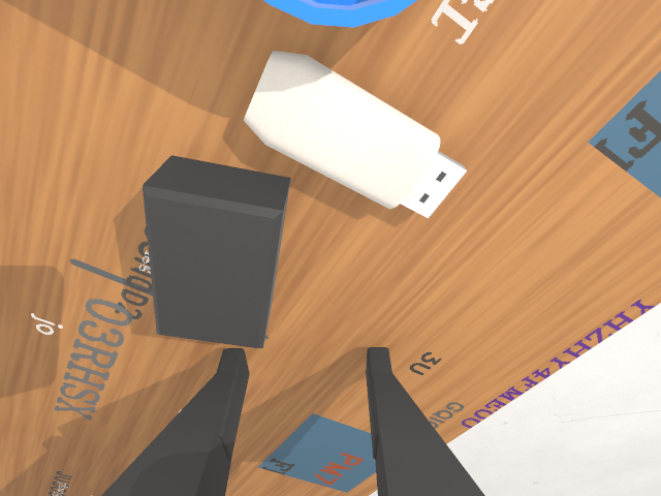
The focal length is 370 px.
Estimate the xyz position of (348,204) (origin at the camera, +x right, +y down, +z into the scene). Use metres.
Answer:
(0.005, -0.011, 0.095)

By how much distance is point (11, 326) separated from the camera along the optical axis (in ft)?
0.399

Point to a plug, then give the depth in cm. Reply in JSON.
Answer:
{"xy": [349, 134], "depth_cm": 7.7}

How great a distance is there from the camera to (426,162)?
8.0cm

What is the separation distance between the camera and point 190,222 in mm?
76

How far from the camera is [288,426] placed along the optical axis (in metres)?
0.154

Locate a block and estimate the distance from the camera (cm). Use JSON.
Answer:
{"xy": [214, 249], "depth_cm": 8.0}

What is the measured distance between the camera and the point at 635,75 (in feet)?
0.252

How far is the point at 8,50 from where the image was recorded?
75mm

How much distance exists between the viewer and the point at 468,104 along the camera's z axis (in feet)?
0.264

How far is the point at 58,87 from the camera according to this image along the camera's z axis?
3.12 inches

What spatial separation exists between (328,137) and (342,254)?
36 mm

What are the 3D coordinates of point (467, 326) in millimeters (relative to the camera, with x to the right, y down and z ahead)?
(44, 25, 119)
